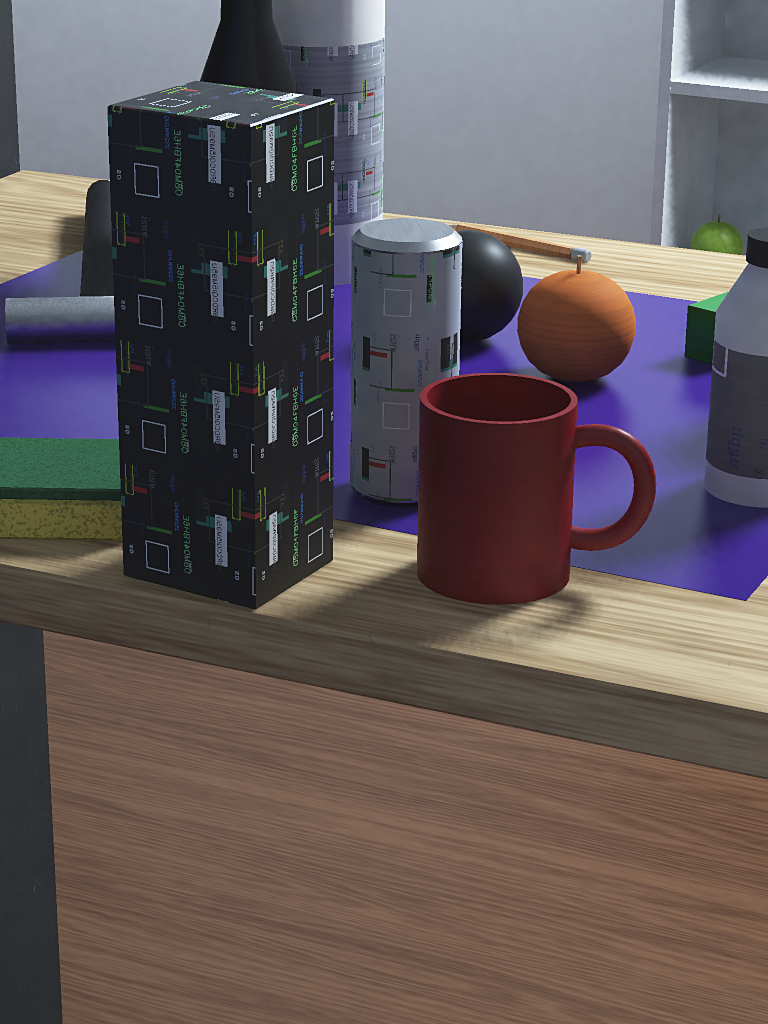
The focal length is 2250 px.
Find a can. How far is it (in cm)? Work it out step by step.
Location: (399, 347)
Opposite edges: (404, 507), (406, 218)
Apparent size = √((406 - 404)² + (507 - 218)²) = 289 px
True size ≈ 14.0 cm
Depth = focal length · true size / apparent size = 2250 · 14.0 / 289 = 109.0 cm
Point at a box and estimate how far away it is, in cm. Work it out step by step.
Location: (224, 336)
Opposite edges: (220, 84), (220, 600)
Apparent size = 600 - 84 = 516 px
True size ≈ 22.6 cm
Depth = focal length · true size / apparent size = 2250 · 22.6 / 516 = 98.5 cm
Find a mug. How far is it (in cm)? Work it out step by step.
Location: (510, 487)
Opposite edges: (418, 487), (655, 491)
Apparent size = √((655 - 418)² + (491 - 487)²) = 237 px
True size ≈ 10.5 cm
Depth = focal length · true size / apparent size = 2250 · 10.5 / 237 = 99.7 cm
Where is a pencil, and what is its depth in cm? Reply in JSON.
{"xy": [531, 243], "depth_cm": 154.8}
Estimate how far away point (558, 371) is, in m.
1.27
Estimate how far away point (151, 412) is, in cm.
98.3
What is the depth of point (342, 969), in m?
2.22
